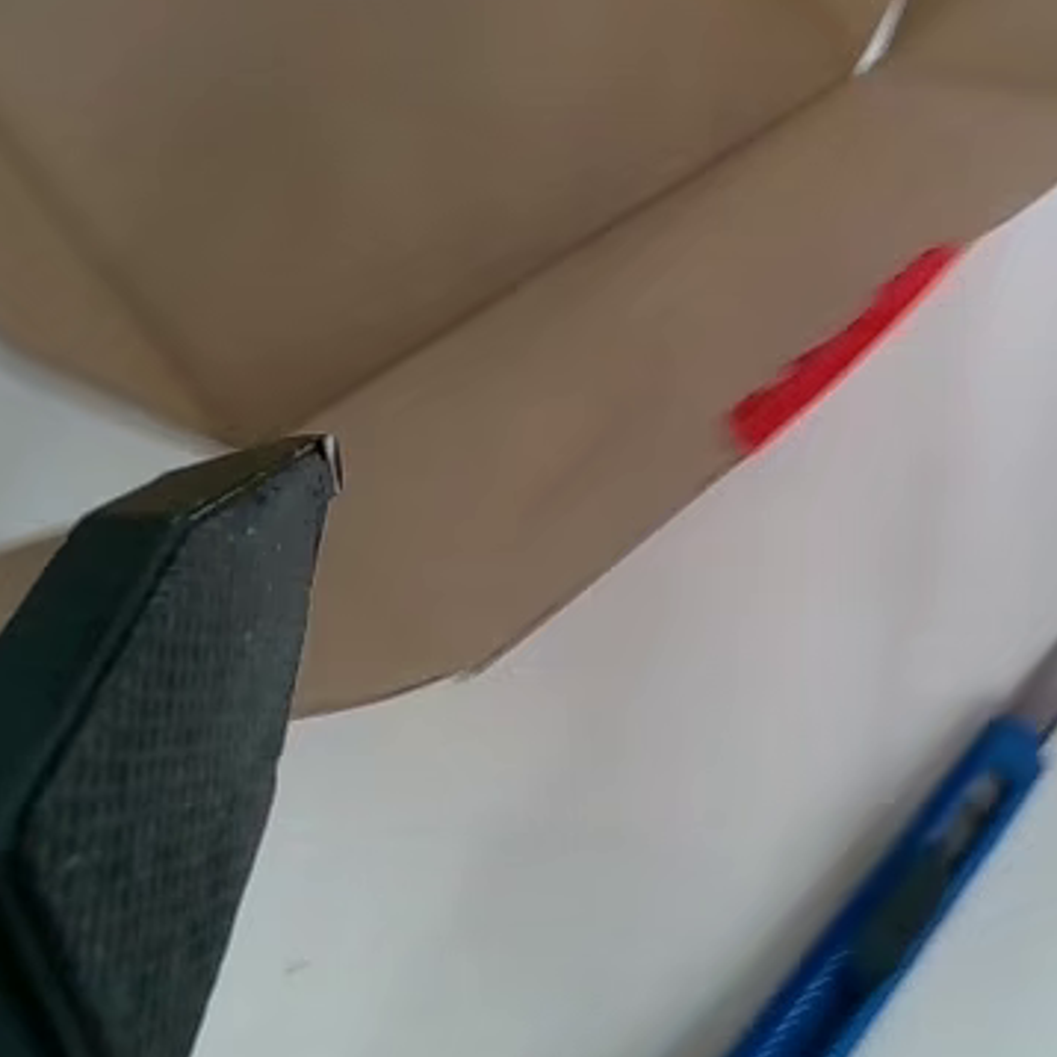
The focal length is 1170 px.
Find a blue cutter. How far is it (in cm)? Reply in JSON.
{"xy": [899, 910], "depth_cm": 19.5}
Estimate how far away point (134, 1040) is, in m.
0.064
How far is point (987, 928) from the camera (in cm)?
20.5
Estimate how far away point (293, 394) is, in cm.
20.0
